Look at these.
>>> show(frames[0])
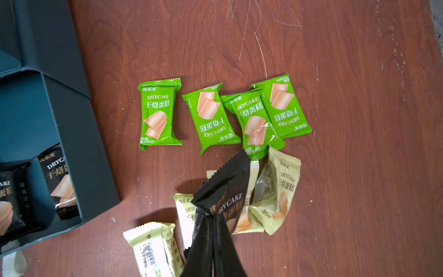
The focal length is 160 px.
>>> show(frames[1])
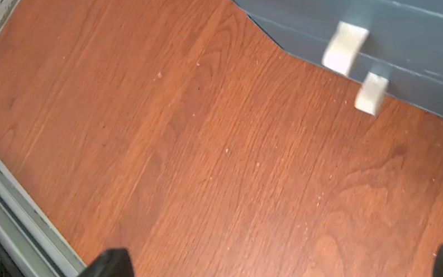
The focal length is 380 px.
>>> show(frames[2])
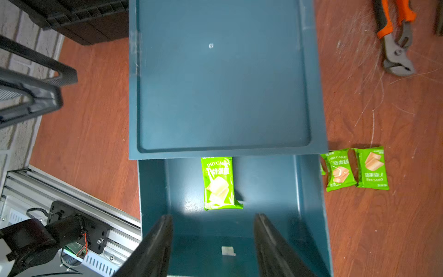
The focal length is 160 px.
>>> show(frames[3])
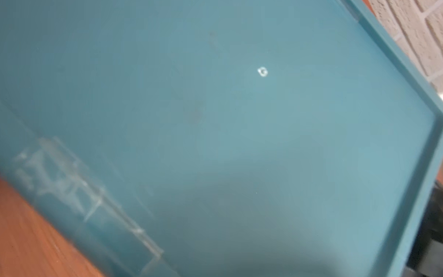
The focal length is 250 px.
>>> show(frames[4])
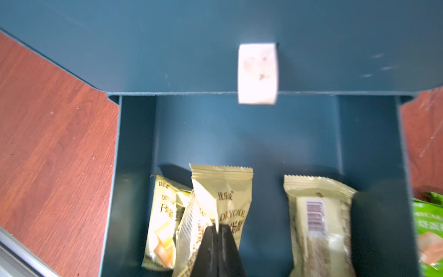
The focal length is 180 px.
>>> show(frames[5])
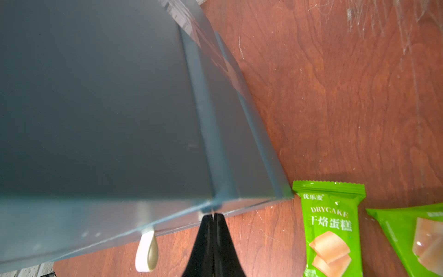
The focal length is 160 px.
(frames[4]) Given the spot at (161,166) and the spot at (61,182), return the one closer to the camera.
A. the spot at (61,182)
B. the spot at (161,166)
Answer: B
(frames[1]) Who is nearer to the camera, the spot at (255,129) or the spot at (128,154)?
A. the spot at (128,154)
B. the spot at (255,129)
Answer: B
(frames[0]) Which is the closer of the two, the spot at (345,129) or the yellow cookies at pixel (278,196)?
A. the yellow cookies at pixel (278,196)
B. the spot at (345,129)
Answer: A
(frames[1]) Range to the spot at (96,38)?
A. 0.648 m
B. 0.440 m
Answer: B
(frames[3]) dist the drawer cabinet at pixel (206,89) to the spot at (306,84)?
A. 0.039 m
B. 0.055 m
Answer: B
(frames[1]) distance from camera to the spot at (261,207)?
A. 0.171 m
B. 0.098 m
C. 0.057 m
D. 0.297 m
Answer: D
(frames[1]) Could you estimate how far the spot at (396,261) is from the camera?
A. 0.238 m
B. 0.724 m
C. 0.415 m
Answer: A
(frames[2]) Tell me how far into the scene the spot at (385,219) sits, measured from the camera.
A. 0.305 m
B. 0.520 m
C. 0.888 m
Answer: A
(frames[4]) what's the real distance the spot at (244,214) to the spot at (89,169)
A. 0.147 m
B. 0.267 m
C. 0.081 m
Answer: B
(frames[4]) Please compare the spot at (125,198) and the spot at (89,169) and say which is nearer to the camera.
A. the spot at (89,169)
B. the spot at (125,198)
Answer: B
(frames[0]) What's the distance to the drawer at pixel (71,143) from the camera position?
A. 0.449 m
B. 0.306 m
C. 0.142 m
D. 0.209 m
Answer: C
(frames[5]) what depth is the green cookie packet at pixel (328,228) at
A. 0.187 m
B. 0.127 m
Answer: B
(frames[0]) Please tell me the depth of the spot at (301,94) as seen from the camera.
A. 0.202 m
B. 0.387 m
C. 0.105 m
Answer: A
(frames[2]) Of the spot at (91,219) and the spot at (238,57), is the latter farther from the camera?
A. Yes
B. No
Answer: B
